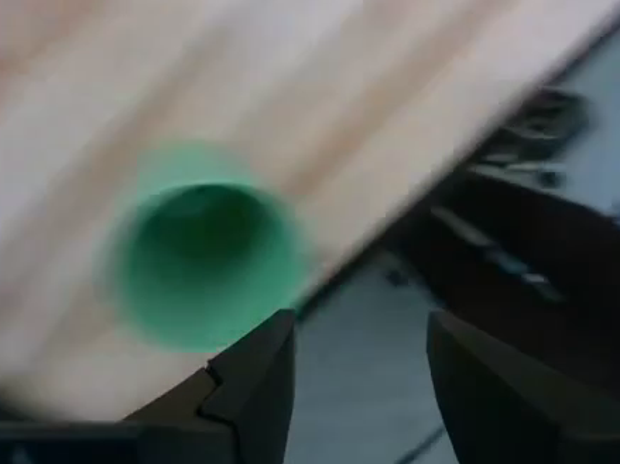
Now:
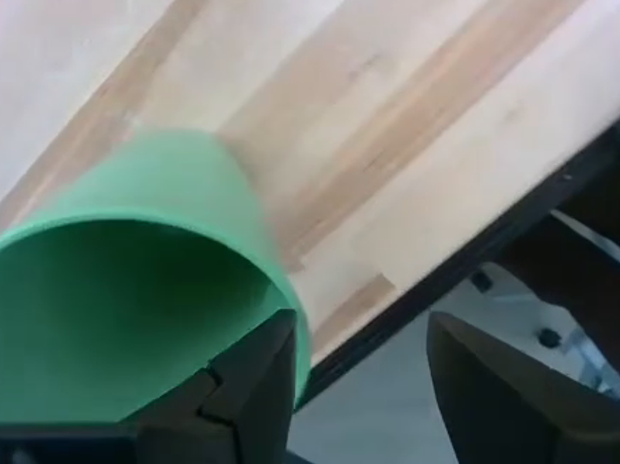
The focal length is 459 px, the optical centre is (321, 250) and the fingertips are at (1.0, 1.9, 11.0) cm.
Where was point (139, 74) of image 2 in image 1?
[159, 99]
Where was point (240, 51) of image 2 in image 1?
[233, 85]
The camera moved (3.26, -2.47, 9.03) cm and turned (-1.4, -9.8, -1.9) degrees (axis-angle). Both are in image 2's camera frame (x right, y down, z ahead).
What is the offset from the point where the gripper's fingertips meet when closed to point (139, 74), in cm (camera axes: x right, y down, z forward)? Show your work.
In image 1: (159, 99)
Lens distortion: small
With the camera's turn undone = (159, 99) rotated by (1.4, 9.8, 1.9) degrees = (247, 89)
Disparity in x = 247 - 139 = 108 px
Pixels from centre = 247 - 321 = -74 px
Depth = (focal length * move right - pixels from centre * move ahead) / disparity = (459 * 3.26 - (-74) * 9.03) / 108 = (1496.34 - (-668.22)) / 108 = 2164.56 / 108 = 20.0 cm
Right of the camera ~ -8.1 cm
Down from the camera ~ -7.8 cm
Offset = (right, down, depth) - fingertips = (-8.1, -7.8, 20.0) - (1.0, 1.9, 11.0) = (-9.1, -9.7, 9.0) cm
If I closed now, would that point be between the fingertips? no
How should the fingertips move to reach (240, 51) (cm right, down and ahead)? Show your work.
In image 1: (233, 85)
Lens distortion: small
With the camera's turn undone = (233, 85) rotated by (1.4, 9.8, 1.9) degrees = (318, 74)
Disparity in x = 318 - 240 = 78 px
Pixels from centre = 318 - 321 = -3 px
Depth = (focal length * move right - pixels from centre * move ahead) / disparity = (459 * 3.26 - (-3) * 9.03) / 78 = (1496.34 - (-27.09)) / 78 = 1523.43 / 78 = 19.5 cm
Right of the camera = (x - centre x) * depth / focal length = (240 - 321) * 19.5 / 459 = -3.4 cm
Down from the camera = (y - centre y) * depth / focal length = (51 - 250) * 19.5 / 459 = -8.5 cm
Offset = (right, down, depth) - fingertips = (-3.4, -8.5, 19.5) - (1.0, 1.9, 11.0) = (-4.4, -10.4, 8.5) cm
If I closed now, would that point be between the fingertips? no
